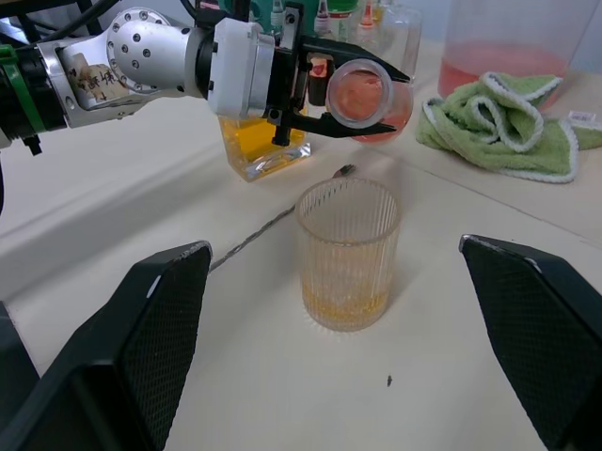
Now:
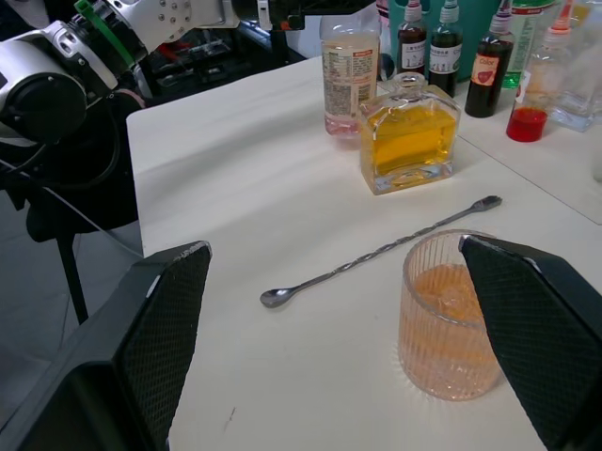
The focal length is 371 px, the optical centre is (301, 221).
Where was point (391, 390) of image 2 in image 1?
[306, 339]
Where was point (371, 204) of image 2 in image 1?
[245, 191]
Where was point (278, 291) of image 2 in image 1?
hidden
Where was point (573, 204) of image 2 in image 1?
[406, 161]
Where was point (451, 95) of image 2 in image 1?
hidden
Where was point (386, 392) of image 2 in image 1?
[301, 342]
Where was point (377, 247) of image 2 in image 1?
[261, 225]
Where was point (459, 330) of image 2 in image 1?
[351, 254]
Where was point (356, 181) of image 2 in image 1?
[226, 174]
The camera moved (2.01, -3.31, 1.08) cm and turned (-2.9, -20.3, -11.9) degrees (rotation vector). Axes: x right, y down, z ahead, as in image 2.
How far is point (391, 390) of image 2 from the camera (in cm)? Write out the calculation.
In image 1: (306, 339)
Lens distortion: small
With the camera's turn undone = (306, 339) rotated by (2.9, 20.3, 11.9) degrees = (417, 337)
Shift in y = 337 − 390 = -53 px
Pixels from centre = 337 − 221 = 116 px
Depth = (focal length × move down − pixels from centre × move ahead) / shift = (371 × (-3.31) − 116 × 1.08) / (-53) = (-1228.01 − 125.28) / (-53) = -1353.29 / (-53) = 25.5 cm
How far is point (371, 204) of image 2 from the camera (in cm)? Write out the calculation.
In image 1: (245, 191)
Lens distortion: small
With the camera's turn undone = (245, 191) rotated by (2.9, 20.3, 11.9) degrees = (387, 174)
Shift in y = 174 − 204 = -30 px
Pixels from centre = 174 − 221 = -47 px
Depth = (focal length × move down − pixels from centre × move ahead) / shift = (371 × (-3.31) − (-47) × 1.08) / (-30) = (-1228.01 − (-50.76)) / (-30) = -1177.25 / (-30) = 39.2 cm
